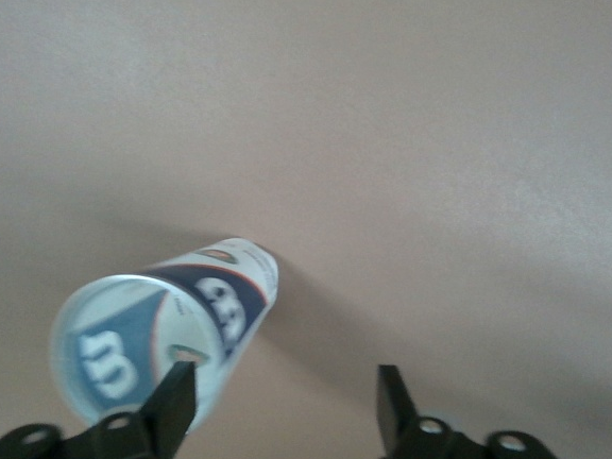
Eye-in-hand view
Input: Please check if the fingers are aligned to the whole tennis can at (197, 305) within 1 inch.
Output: No.
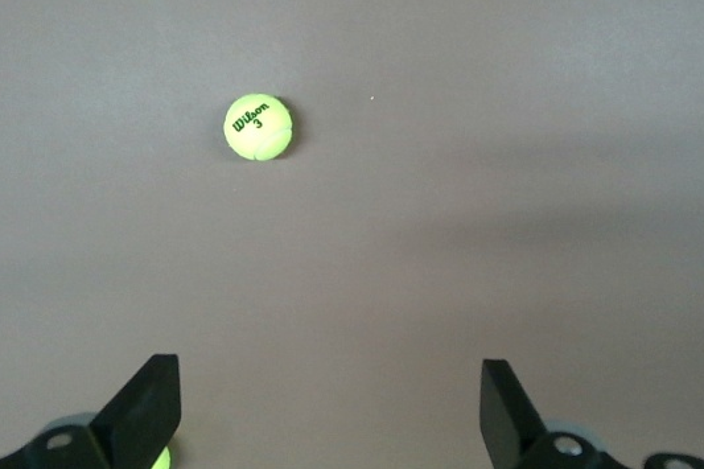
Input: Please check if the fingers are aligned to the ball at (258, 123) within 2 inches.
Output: No.
